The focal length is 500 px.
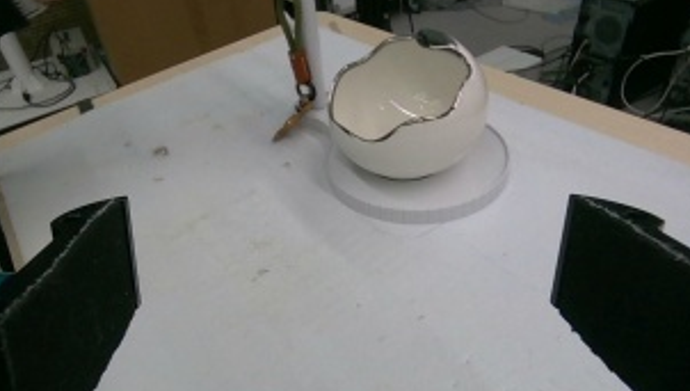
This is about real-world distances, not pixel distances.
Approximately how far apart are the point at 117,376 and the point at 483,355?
24.4cm

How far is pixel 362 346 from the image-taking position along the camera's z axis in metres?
0.334

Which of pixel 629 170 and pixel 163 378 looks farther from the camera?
pixel 629 170

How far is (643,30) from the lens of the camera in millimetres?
1557

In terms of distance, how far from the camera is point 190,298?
37.5 centimetres

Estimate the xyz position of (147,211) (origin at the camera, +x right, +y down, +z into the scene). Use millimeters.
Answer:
(-192, 15, 463)

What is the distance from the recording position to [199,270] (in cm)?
39.7

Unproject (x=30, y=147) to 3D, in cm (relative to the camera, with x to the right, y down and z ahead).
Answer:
(-39.2, -6.0, 58.0)

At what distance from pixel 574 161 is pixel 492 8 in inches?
94.20

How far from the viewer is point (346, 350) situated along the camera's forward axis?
332 millimetres

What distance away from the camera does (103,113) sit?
634mm

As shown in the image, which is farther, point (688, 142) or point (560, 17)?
point (560, 17)

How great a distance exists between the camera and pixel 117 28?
1.791 metres

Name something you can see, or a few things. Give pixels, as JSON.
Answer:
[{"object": "bowl", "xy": [407, 113]}]

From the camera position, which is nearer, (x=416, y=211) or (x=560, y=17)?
(x=416, y=211)

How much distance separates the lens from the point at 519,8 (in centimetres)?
257.8

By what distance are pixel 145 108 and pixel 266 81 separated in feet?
0.537

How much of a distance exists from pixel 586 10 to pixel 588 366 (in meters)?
1.542
